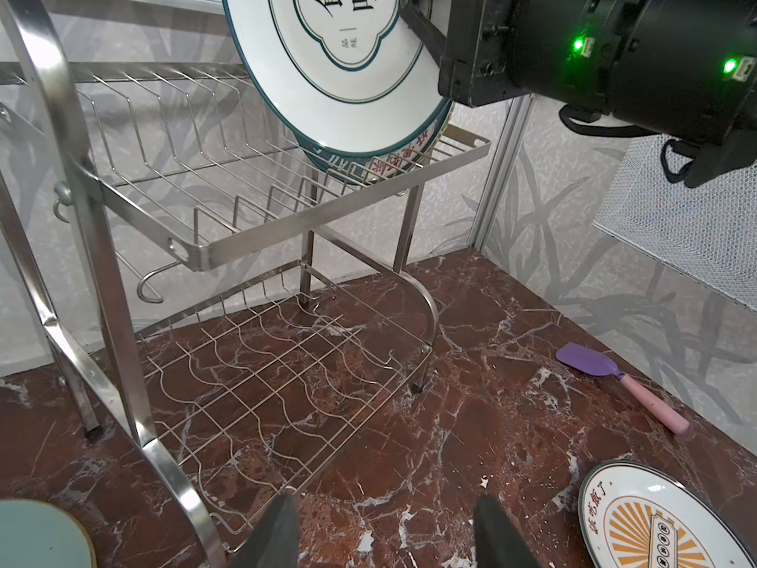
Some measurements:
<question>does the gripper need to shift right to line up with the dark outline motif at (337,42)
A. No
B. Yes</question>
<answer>A. No</answer>
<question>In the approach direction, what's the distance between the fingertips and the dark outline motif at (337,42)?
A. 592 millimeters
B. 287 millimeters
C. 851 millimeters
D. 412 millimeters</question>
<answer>B. 287 millimeters</answer>
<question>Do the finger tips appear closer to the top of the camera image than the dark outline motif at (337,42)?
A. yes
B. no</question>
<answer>B. no</answer>
